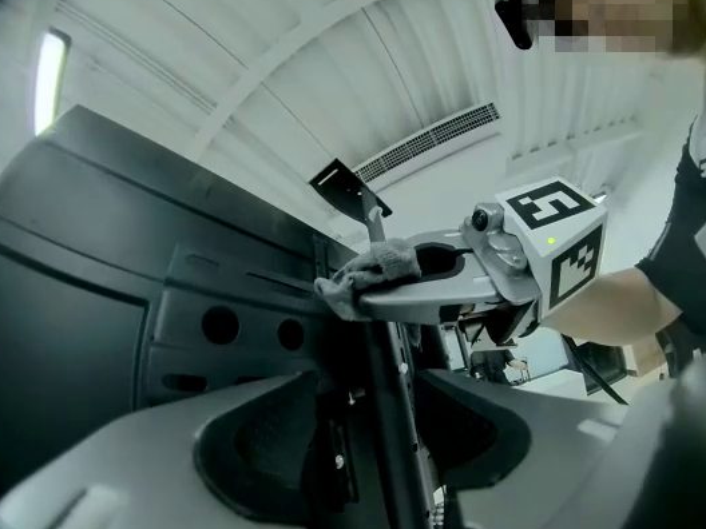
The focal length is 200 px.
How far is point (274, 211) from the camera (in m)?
0.376
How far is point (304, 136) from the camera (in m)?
1.291
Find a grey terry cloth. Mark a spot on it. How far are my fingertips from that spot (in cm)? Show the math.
Where the fingertips would meet: pixel (379, 367), depth ≈ 11.0 cm
Grey terry cloth: pixel (388, 261), depth ≈ 13.1 cm
Forward = object depth − fingertip depth = 13.1 − 11.0 = 2.1 cm
Right of the fingertips ≈ 0.7 cm
Down from the fingertips ≈ -6.2 cm
Total distance = √(forward² + right² + down²) = √(2.1² + 0.7² + (-6.2)²) = 6.6 cm
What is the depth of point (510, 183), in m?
1.667
